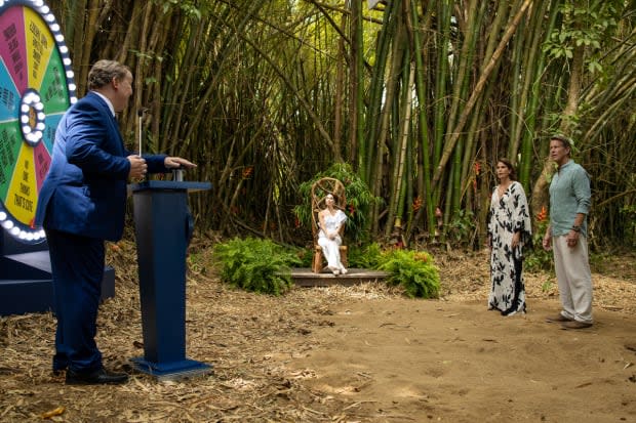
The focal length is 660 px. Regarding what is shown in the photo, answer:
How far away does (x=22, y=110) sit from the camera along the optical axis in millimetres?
3424

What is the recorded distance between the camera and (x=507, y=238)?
4.40m

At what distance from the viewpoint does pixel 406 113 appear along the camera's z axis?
6.21 m

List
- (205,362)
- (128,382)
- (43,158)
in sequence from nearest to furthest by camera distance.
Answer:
(128,382)
(205,362)
(43,158)

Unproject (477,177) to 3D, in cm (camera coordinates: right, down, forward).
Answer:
(151, -32, 627)

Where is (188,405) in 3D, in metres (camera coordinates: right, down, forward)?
(-0.44, 0.66, 2.25)

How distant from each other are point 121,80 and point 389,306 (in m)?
2.71

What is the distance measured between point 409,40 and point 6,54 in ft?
12.8

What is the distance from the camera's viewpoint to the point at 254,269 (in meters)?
5.03

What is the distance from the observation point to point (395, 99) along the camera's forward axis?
6.44 meters

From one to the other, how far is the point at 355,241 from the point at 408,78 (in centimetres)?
164

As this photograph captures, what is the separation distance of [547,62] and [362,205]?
2136 millimetres

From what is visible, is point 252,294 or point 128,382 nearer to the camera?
point 128,382

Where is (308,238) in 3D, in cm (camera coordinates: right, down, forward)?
(-10, 29, 710)

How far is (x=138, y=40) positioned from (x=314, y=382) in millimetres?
3263

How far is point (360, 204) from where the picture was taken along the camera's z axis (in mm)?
5914

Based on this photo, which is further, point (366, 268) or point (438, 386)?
point (366, 268)

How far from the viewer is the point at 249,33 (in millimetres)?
6512

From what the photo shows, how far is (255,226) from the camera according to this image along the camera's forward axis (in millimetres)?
7039

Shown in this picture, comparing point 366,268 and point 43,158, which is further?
point 366,268

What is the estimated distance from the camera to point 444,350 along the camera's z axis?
329cm

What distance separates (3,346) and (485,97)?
4.70 meters

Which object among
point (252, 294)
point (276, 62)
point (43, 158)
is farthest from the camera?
point (276, 62)
